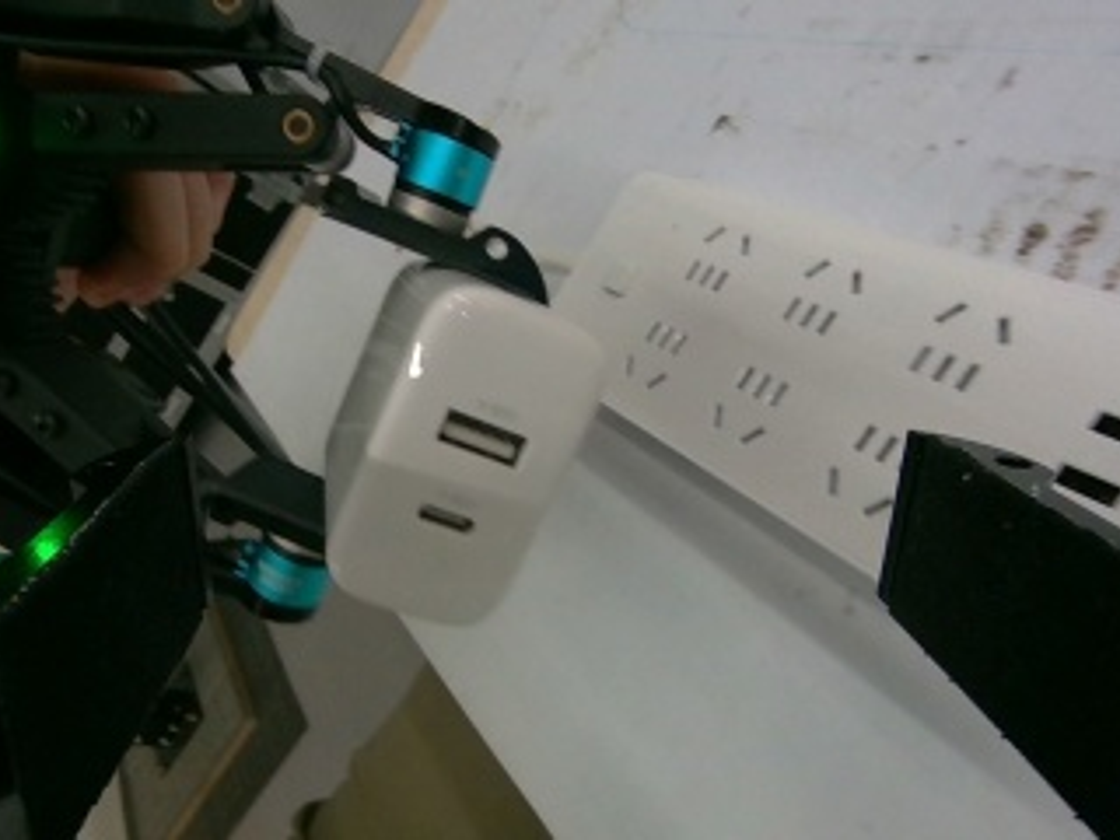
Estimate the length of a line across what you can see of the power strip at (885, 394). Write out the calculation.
True size ≈ 8.9 cm
Edges: (844, 558), (923, 249)
Size in the image = √((923 - 844)² + (558 - 249)²) = 319 px
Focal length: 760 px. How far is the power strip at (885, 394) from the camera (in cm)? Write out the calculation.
Depth = focal length · true size / size in the image = 760 · 8.9 / 319 = 21.2 cm
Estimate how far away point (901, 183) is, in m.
0.252
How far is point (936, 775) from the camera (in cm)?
19.0
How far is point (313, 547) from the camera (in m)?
0.133
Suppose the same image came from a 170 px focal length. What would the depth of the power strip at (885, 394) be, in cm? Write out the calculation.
Depth = focal length · true size / size in the image = 170 · 8.9 / 319 = 4.7 cm
